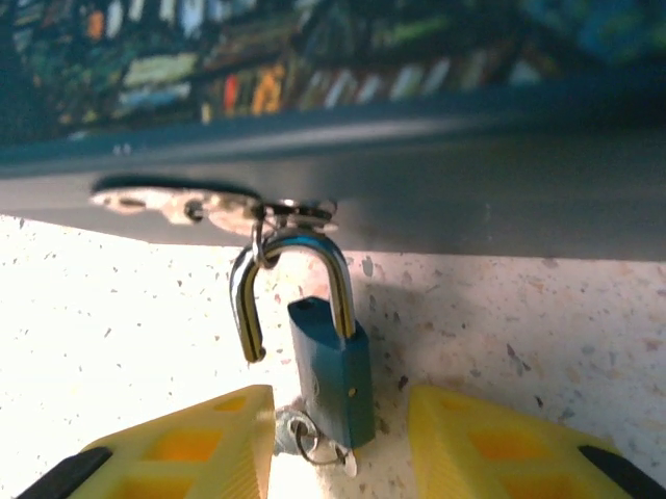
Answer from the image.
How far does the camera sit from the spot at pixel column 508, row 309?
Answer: approximately 0.090 m
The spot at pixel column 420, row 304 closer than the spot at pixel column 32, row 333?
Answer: yes
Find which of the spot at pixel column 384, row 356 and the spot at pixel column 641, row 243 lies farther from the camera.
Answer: the spot at pixel column 384, row 356
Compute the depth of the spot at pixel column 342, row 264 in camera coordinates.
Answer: approximately 0.072 m
